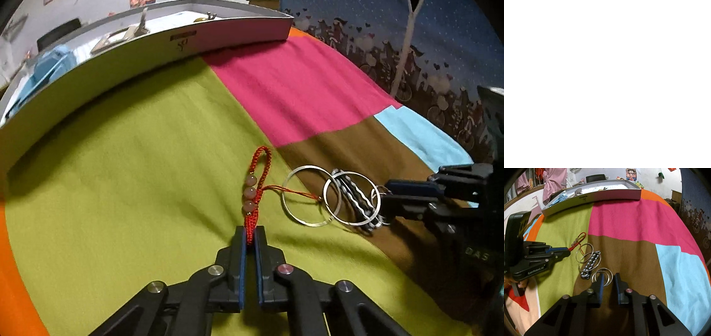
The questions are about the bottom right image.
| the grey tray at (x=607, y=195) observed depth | 170 millimetres |
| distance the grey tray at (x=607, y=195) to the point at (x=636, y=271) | 200 millimetres |
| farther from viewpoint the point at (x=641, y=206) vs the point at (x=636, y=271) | the point at (x=641, y=206) |
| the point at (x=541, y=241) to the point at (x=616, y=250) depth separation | 64 millimetres |
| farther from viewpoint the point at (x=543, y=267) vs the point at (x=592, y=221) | the point at (x=592, y=221) |
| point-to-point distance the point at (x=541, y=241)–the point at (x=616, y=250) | 243 millimetres |
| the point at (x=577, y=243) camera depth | 165 millimetres |
